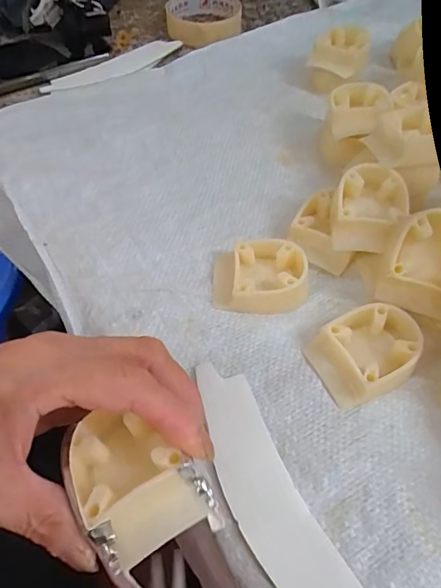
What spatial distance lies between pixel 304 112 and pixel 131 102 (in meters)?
0.163

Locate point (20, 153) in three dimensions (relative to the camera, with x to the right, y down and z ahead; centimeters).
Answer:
(-16.6, -11.7, 36.7)

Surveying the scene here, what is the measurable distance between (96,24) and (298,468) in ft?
1.662

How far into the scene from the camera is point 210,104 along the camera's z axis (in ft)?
1.380

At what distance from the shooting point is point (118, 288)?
297 mm

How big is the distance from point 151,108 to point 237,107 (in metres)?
0.082

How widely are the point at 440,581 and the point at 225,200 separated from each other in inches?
10.67

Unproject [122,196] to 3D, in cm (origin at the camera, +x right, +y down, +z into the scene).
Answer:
(-7.7, -7.7, 34.7)

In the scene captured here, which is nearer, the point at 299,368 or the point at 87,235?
the point at 299,368

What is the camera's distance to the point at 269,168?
0.371 m

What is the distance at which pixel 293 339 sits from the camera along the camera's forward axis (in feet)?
0.907

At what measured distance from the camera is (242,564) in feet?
0.686

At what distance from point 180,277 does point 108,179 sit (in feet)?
0.379

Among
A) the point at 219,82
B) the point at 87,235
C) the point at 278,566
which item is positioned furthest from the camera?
the point at 219,82

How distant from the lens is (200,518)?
164 millimetres

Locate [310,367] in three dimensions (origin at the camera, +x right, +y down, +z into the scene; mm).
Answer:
(54, 44, 265)

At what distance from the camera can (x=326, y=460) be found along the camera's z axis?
0.232 meters

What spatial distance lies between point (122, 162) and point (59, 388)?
9.99 inches

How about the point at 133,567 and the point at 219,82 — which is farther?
the point at 219,82

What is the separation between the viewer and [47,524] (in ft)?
0.530

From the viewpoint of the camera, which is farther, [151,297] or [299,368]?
[151,297]

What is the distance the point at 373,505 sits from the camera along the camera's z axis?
0.220 meters

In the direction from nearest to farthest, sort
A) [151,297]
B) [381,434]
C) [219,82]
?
[381,434]
[151,297]
[219,82]
